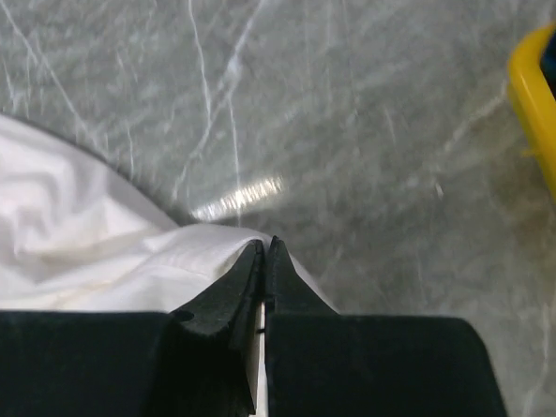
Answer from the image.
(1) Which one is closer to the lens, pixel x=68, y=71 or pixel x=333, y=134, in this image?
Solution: I'd say pixel x=333, y=134.
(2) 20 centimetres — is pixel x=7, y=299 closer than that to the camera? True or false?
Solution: False.
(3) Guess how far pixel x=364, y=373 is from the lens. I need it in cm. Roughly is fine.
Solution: 3 centimetres.
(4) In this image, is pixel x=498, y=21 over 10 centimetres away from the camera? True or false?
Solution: True.
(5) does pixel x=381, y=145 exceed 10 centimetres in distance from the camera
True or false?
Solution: True.
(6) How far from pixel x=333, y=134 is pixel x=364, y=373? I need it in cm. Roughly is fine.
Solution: Roughly 26 centimetres in a straight line.
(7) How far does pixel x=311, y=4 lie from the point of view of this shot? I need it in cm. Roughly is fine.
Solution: 28 centimetres from the camera.
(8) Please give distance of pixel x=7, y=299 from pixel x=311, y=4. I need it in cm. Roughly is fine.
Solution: They're about 36 centimetres apart.
